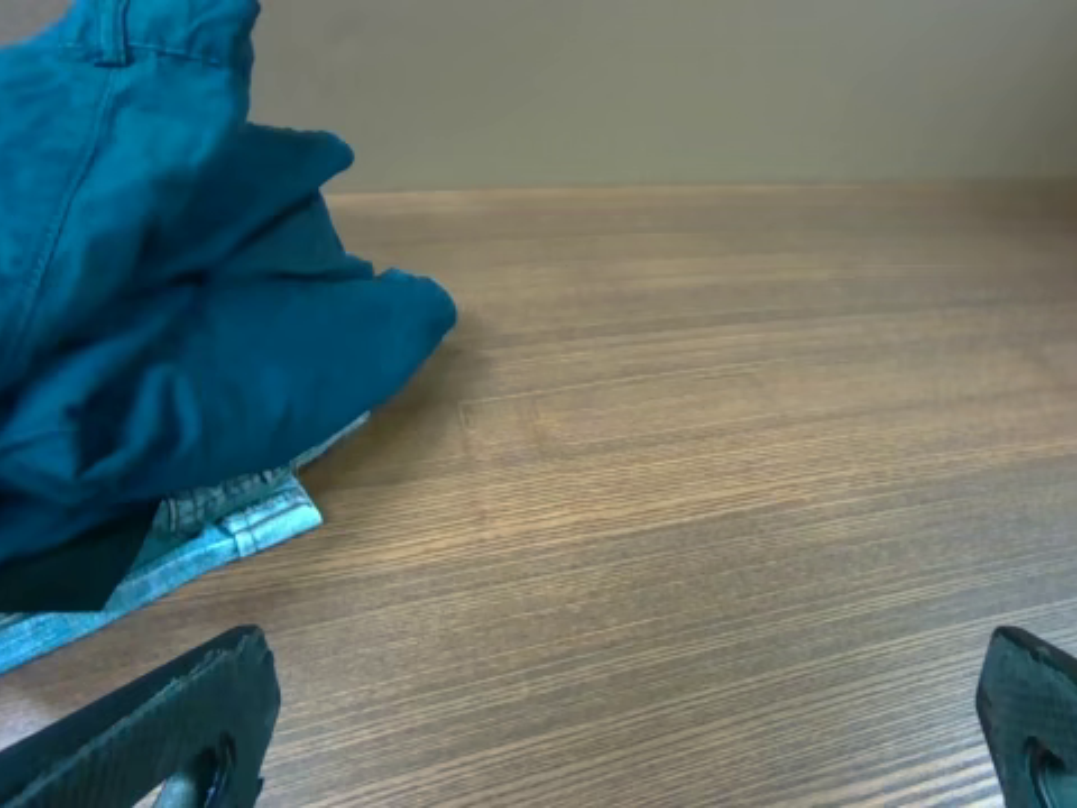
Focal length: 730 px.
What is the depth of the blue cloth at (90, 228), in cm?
25.8
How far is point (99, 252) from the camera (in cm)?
23.6
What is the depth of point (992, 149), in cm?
73.9
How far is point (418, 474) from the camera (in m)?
0.34
